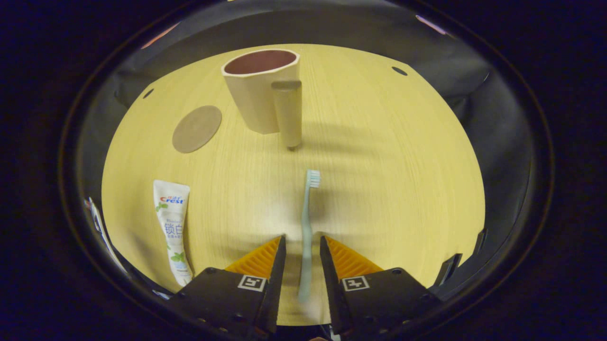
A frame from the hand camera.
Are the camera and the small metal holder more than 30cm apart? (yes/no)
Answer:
Not in view.
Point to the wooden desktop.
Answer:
column 394, row 166
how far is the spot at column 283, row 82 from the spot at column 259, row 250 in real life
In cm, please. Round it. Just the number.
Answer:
14
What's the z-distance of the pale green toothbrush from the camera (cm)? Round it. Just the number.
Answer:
14
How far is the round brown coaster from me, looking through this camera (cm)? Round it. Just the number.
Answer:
18
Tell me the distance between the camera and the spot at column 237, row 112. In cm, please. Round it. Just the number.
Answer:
19
